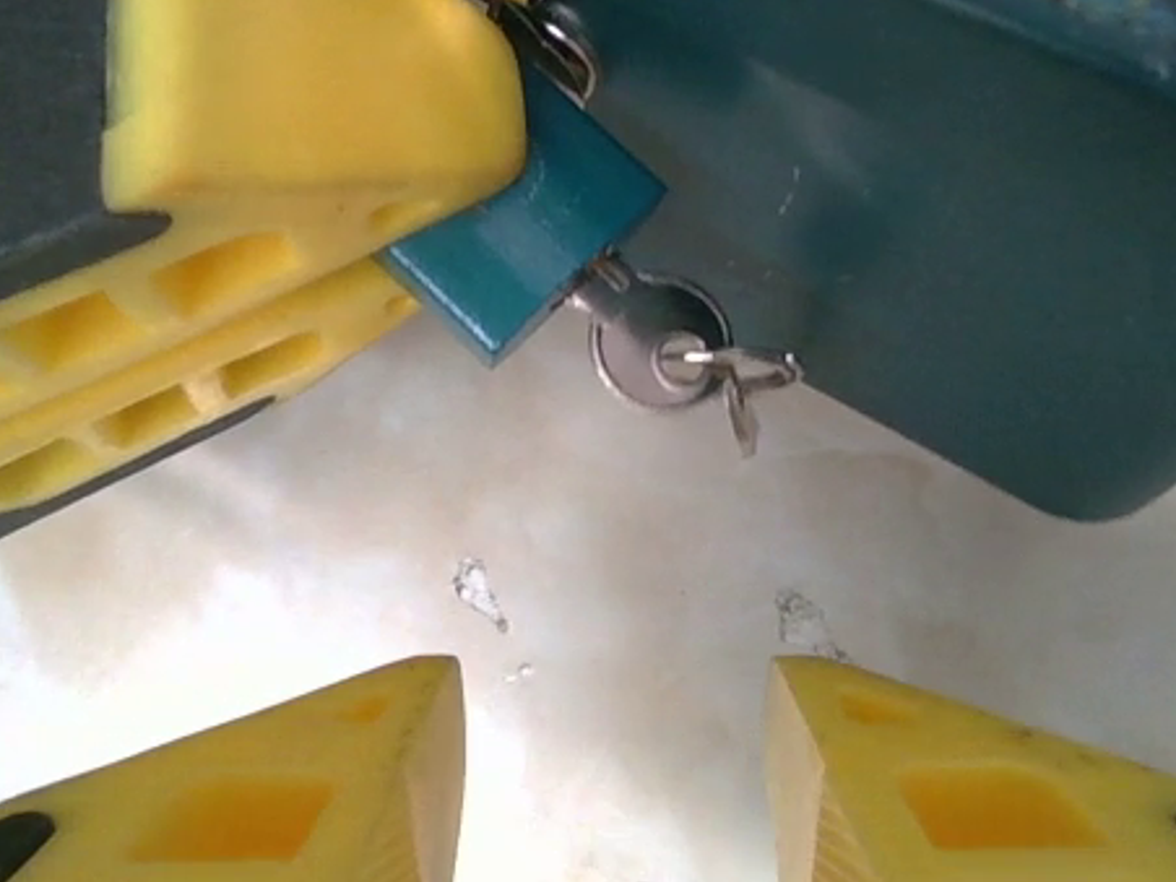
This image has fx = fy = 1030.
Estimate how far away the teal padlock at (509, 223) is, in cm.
9.7
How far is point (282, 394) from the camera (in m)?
0.110
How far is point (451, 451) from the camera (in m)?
0.170
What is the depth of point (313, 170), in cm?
7.3
